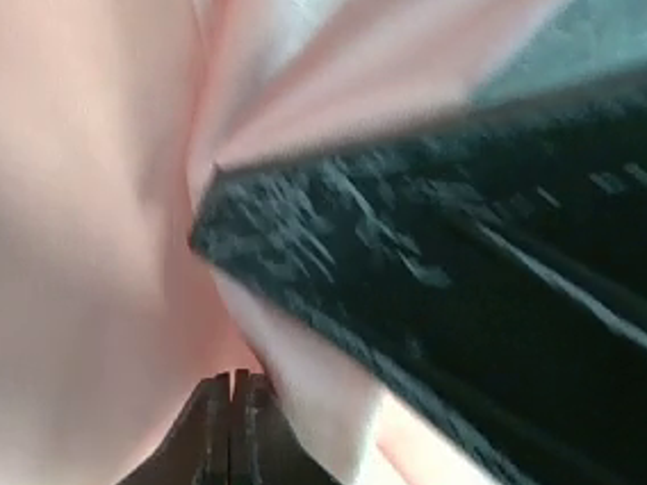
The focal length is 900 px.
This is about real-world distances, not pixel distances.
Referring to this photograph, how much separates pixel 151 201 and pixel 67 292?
0.02 metres

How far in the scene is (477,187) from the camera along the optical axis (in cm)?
11.1

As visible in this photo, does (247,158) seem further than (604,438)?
Yes

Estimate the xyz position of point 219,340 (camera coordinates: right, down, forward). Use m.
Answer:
(-0.018, 0.017, 0.153)

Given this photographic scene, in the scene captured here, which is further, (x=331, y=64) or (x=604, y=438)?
(x=331, y=64)

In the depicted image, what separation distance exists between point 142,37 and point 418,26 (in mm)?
41

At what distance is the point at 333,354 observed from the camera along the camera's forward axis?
0.434 ft

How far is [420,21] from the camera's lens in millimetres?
136

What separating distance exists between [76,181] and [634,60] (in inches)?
5.07

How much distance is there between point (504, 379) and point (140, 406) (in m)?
0.07

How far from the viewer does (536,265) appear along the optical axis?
108 mm

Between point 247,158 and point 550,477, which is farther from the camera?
point 247,158

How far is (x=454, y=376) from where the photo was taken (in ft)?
0.38

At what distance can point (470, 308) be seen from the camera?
11.3 cm

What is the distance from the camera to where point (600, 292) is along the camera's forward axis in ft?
0.34

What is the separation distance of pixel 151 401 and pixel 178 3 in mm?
66

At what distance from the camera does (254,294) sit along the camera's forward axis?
0.13m

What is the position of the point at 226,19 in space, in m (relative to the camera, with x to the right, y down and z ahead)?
(-0.014, -0.031, 0.127)

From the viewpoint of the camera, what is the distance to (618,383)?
0.333 ft

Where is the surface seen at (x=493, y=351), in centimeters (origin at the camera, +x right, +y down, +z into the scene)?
(2.0, 1.4, 11.1)
